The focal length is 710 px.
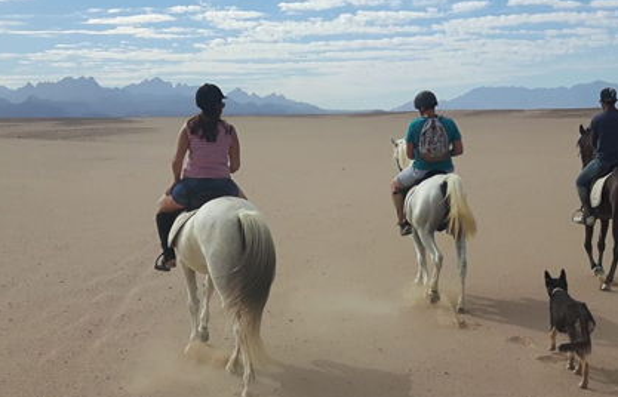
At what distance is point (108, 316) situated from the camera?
25.6 ft

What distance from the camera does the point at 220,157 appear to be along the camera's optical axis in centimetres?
655

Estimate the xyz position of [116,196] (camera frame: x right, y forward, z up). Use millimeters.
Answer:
(-4297, 16272, 56)

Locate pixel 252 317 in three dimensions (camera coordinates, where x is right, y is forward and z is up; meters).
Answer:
(-0.43, 5.61, -0.93)

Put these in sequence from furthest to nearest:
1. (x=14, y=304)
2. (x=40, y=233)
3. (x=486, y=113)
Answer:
(x=486, y=113), (x=40, y=233), (x=14, y=304)

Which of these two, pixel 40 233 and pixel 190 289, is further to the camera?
pixel 40 233

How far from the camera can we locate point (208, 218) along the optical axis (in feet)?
19.3

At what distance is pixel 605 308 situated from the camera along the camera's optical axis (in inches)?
300

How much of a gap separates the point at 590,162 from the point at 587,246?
112 centimetres

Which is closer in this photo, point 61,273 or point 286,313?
point 286,313

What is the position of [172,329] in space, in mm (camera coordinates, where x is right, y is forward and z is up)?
(-1377, 7368, -1332)

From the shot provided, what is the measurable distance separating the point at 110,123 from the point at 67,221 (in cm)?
4484

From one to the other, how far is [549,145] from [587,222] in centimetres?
1893

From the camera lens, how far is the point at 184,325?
24.6 feet

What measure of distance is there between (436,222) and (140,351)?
334 cm

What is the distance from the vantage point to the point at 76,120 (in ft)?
201

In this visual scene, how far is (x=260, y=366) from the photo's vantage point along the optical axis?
19.0 feet

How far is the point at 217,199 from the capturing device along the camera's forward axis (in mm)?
6186

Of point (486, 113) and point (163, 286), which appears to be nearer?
point (163, 286)

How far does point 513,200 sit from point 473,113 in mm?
47015

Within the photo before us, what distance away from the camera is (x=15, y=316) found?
782 cm

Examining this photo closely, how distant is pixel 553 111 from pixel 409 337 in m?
51.6

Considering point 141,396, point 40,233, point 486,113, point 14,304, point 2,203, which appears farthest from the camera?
point 486,113
